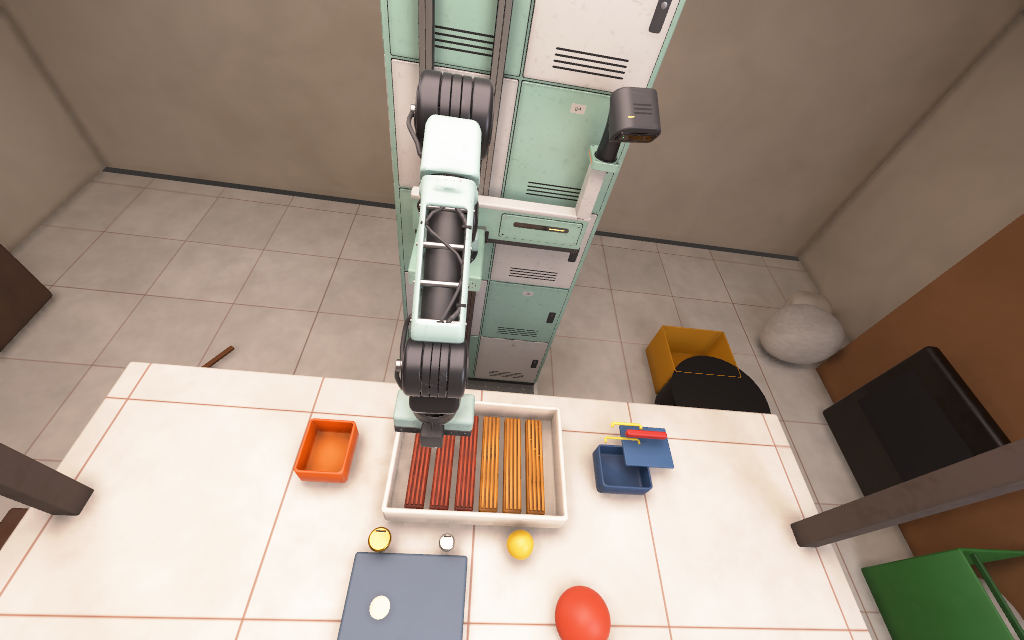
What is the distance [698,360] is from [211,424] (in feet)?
6.25

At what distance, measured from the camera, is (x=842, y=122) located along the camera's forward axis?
2.30 meters

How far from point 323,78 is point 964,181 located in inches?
127.54

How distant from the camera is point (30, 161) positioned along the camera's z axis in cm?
210.5

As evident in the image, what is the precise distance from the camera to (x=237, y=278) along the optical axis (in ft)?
7.11

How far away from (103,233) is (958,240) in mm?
4364

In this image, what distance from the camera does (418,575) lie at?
0.81 metres

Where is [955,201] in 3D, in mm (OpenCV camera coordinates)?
(2214, -591, 2089)

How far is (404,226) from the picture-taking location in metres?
1.16

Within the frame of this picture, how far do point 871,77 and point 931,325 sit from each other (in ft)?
4.22

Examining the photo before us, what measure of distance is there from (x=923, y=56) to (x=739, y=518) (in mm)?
2523

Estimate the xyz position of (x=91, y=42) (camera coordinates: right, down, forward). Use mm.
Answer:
(-2032, -1341, 2022)

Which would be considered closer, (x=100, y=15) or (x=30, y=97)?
(x=100, y=15)

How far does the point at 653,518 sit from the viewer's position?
961 millimetres

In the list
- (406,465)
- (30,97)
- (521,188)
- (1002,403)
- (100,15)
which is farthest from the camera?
(30,97)

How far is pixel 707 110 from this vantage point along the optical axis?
2253mm

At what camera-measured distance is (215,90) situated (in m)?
2.19

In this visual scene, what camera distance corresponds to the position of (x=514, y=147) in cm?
97.9

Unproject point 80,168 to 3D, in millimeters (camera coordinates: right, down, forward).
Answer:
(-2447, -859, 2373)

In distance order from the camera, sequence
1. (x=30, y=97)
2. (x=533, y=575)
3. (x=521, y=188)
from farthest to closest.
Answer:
(x=30, y=97)
(x=521, y=188)
(x=533, y=575)

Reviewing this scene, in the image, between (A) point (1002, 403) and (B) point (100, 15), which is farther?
(B) point (100, 15)

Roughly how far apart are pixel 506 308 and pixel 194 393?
879mm
